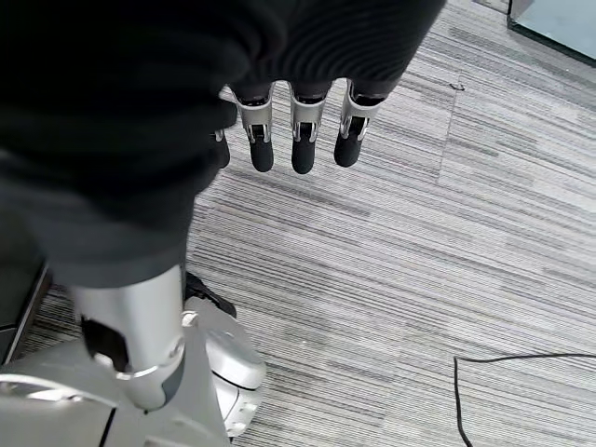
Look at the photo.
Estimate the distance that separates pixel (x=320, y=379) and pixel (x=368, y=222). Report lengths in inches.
Just about 12.4 in.
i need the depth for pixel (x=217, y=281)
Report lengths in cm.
Somewhere near 55.1 cm.
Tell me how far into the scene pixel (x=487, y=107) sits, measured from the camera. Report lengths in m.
0.657 m.
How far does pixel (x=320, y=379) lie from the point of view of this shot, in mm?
The depth is 545 mm.
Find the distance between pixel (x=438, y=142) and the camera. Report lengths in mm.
Somewhere near 634 mm.
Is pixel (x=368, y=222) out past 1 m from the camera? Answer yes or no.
no
